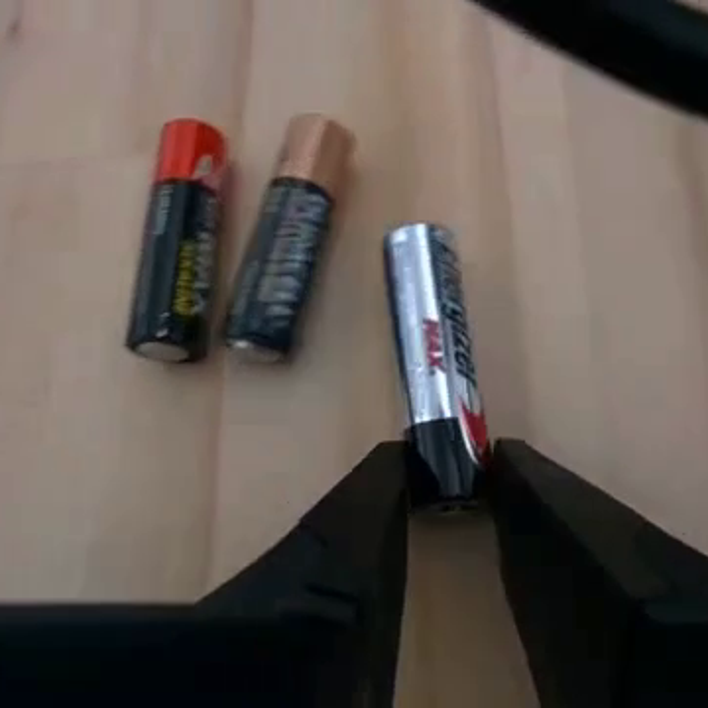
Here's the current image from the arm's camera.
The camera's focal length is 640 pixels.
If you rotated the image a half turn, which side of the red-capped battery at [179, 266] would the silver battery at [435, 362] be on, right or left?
left
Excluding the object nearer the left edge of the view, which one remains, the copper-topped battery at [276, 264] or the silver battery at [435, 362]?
the silver battery
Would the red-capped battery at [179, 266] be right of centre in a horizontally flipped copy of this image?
yes
